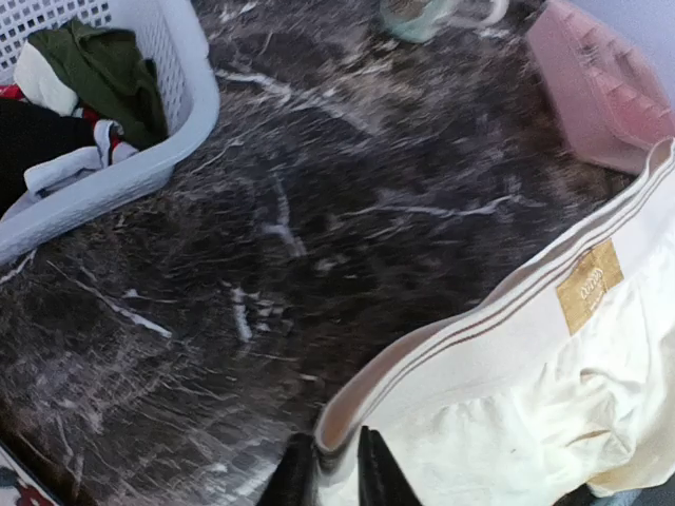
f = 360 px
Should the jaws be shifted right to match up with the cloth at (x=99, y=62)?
no
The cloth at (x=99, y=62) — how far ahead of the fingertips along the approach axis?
around 0.188 m
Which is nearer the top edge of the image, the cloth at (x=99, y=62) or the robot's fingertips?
the cloth at (x=99, y=62)
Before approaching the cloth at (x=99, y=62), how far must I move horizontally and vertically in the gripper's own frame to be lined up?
0.177 m to the left, 0.135 m up
